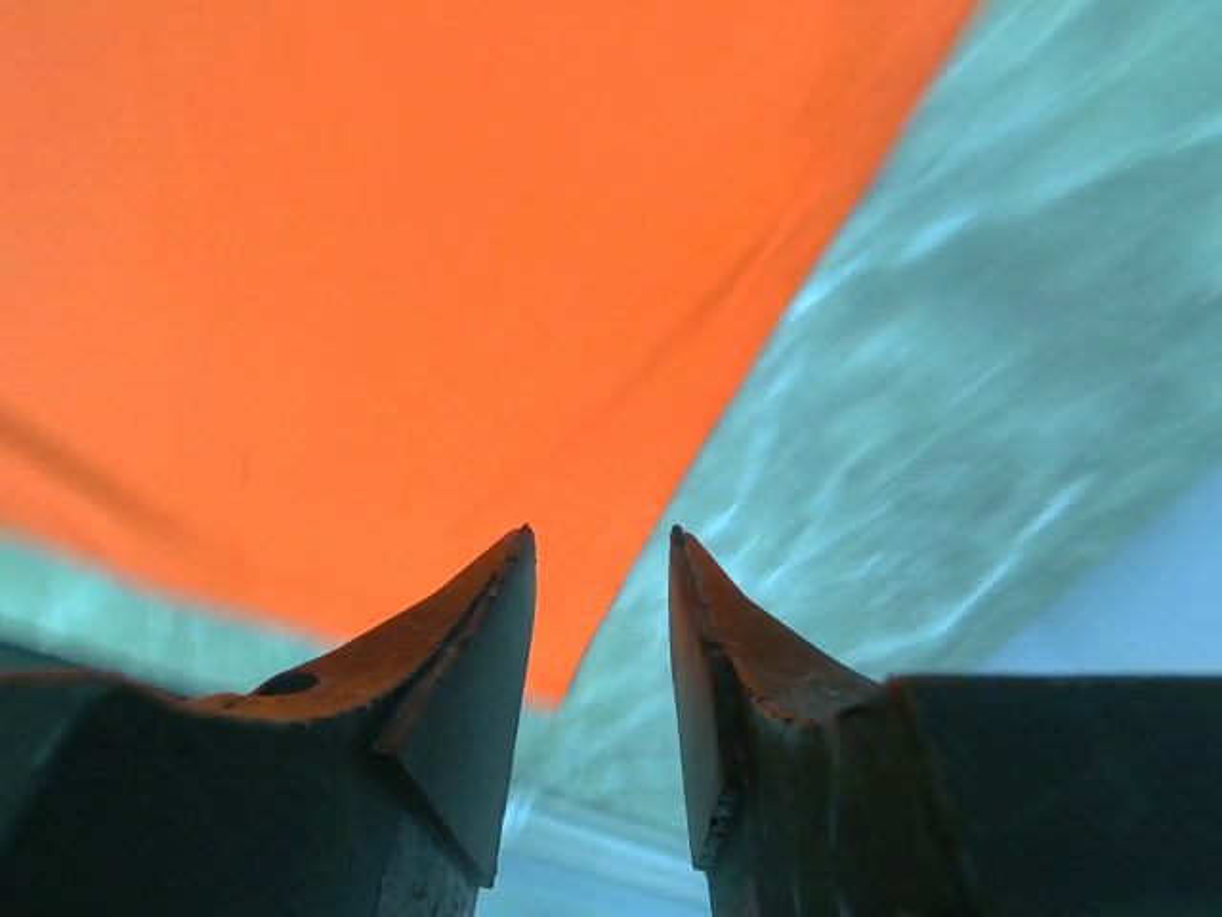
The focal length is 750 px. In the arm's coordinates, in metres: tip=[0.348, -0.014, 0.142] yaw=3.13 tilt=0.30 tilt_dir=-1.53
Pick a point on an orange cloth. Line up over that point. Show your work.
Orange cloth: pixel (379, 285)
Going straight down, the gripper lands at: (620, 302)
Gap right in the picture ≈ -0.082 m
Gap up in the picture ≈ 0.006 m
Picture right, in the arm's axes = (cos(yaw), sin(yaw)) = (cos(3.13), sin(3.13)) = (-1.000, 0.012)
Picture up, in the arm's axes = (-sin(yaw), cos(yaw)) = (-0.012, -1.000)
Move = gap right × picture right + gap up × picture up = -0.082 × (-1.000, 0.012) + 0.006 × (-0.012, -1.000) = (0.082, -0.007) m
Target = tip + move = (0.348, -0.014) + (0.082, -0.007) = (0.430, -0.021) m
Distance to move = √(0.082² + (-0.007)²) = 0.082 m
Already lined up (within 0.02 m)? 0.082 ≥ 0.02, so no
